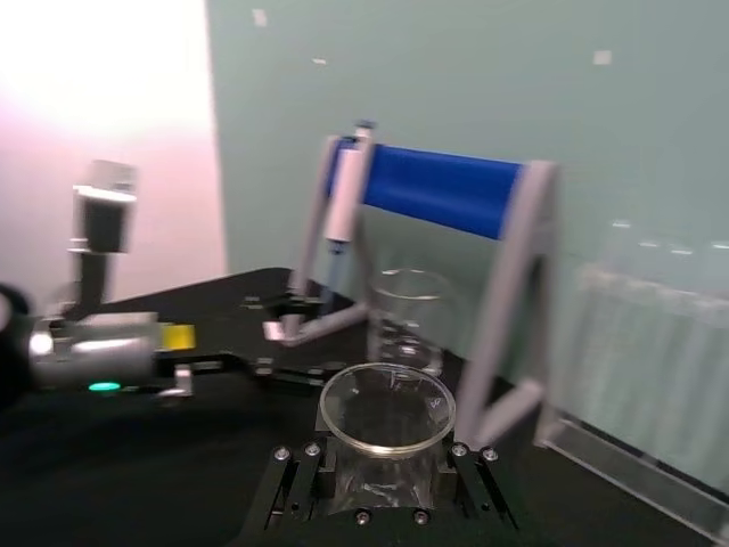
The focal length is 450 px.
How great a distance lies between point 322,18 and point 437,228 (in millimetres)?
358

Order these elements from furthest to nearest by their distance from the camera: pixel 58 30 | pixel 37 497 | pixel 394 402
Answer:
pixel 58 30, pixel 37 497, pixel 394 402

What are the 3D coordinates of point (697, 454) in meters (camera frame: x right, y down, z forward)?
(0.304, 0.163, 0.402)

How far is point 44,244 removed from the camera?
2.820ft

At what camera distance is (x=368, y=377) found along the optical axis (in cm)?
17.3

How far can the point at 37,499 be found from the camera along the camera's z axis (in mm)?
361

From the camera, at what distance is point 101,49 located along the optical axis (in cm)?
80.3

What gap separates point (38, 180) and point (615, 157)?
0.927 m

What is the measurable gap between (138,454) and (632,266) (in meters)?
0.464

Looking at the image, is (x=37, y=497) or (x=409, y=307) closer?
(x=37, y=497)

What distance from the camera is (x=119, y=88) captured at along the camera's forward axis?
33.08 inches

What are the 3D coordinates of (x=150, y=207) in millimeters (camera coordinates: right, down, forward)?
(-450, -141, 953)

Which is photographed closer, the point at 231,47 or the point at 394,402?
the point at 394,402

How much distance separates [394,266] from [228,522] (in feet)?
1.321

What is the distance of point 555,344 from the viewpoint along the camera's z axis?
1.577 feet

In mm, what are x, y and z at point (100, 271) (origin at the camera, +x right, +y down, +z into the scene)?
(-161, -1, 275)

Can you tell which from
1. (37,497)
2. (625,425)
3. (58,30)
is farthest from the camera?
(58,30)

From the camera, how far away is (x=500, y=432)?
44.3cm

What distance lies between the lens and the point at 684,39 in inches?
13.63

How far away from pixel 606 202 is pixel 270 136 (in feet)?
1.976

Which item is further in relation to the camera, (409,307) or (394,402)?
(409,307)

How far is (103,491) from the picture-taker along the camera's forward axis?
370mm

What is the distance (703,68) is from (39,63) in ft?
3.073
